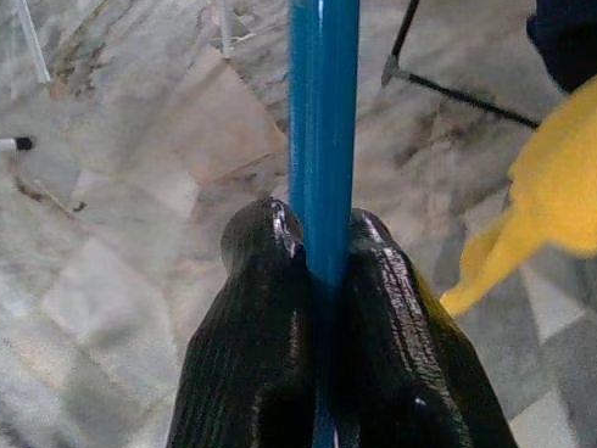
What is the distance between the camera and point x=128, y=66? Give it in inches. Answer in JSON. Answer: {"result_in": 41.2}
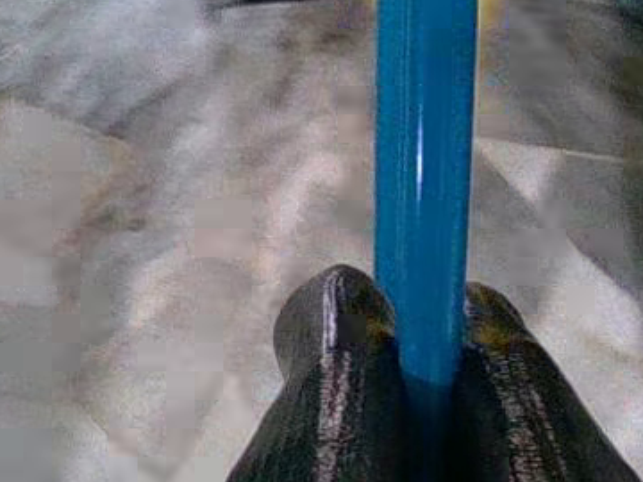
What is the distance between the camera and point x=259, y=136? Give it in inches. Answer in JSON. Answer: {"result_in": 40.2}
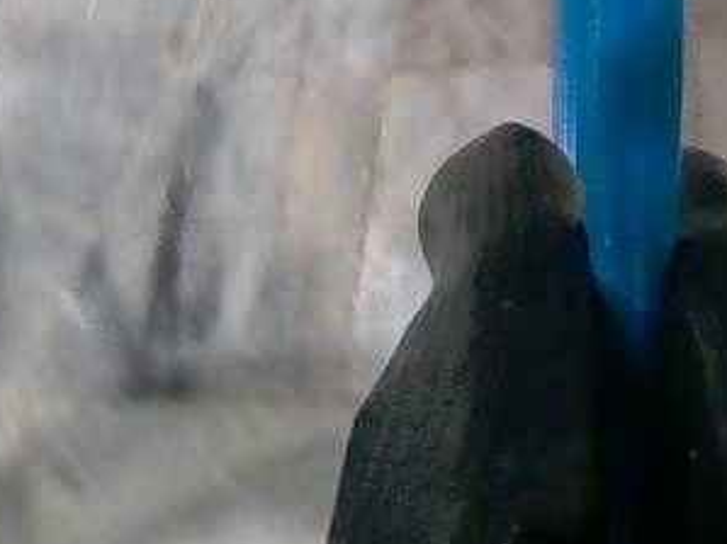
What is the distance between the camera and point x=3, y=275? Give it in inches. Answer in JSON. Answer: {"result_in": 30.8}
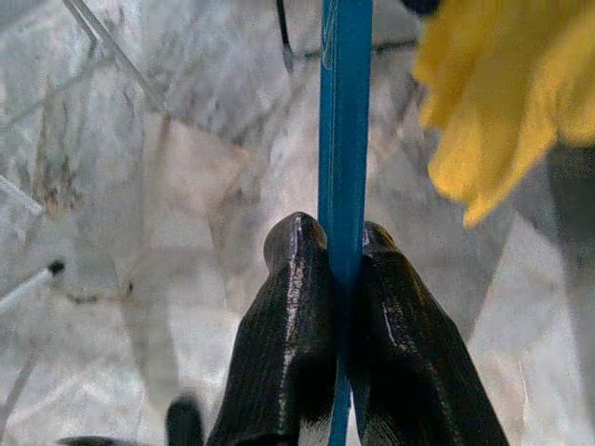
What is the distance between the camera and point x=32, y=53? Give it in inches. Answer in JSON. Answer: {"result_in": 45.0}
